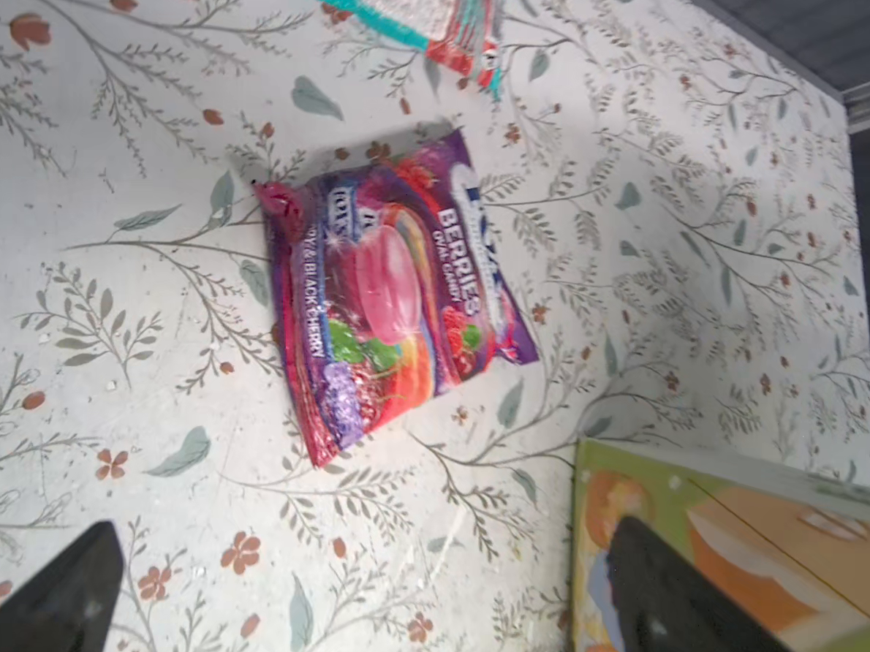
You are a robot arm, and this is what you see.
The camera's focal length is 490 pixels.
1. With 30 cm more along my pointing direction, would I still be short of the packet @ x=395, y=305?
No.
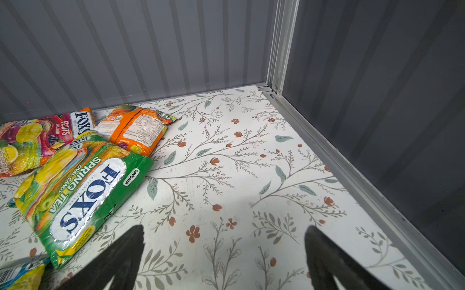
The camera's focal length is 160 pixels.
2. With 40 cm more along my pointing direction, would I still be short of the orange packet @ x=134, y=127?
No.
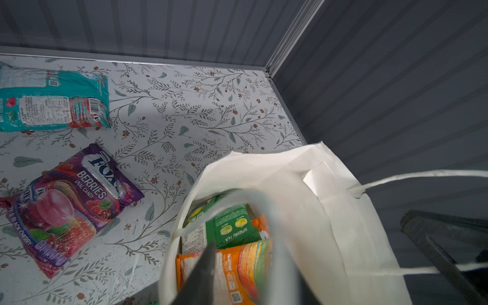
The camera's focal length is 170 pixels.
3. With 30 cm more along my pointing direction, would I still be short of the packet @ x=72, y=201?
No.
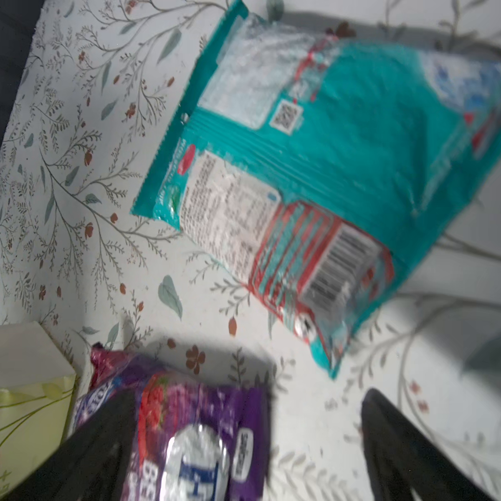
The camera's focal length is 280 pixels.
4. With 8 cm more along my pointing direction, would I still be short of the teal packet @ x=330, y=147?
No.
